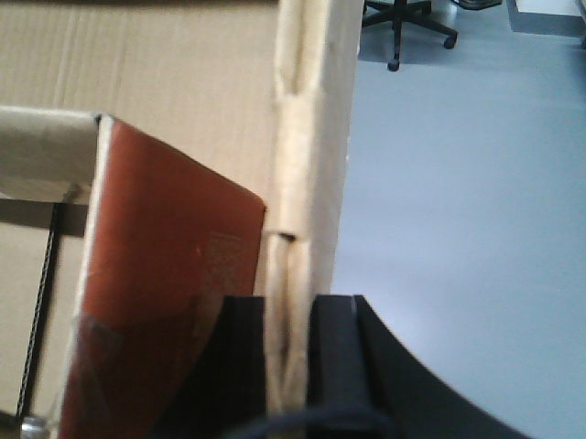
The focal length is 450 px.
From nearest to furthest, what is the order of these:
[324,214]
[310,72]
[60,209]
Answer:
[310,72]
[324,214]
[60,209]

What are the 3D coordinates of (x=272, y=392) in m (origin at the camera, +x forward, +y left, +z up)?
(0.089, 0.004, -0.037)

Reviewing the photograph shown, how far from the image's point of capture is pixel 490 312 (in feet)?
4.341

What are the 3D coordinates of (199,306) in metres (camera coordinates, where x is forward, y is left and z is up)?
(0.196, 0.040, -0.044)

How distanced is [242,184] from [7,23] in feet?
0.679

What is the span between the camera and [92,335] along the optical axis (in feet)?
0.444

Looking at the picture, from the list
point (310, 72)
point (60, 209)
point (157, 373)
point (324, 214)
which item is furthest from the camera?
point (60, 209)

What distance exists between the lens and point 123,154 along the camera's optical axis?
0.465 ft

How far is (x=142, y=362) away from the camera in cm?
16.0

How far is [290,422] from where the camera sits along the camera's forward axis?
75 mm

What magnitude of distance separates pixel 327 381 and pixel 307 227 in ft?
0.117

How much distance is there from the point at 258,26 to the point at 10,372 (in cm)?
25.7

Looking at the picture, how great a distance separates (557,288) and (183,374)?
55.37 inches

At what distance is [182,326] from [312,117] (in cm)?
11.5

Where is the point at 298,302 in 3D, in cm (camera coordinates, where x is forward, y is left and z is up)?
(10.1, -0.1, -2.2)

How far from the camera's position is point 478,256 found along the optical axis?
4.515 feet

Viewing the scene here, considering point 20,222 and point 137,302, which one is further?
point 20,222

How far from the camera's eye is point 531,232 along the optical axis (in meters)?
1.390

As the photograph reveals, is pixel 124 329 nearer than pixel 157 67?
Yes

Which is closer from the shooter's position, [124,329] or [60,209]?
[124,329]

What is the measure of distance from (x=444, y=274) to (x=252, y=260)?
47.93 inches

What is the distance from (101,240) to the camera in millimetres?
135

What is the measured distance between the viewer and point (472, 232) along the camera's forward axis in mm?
1399
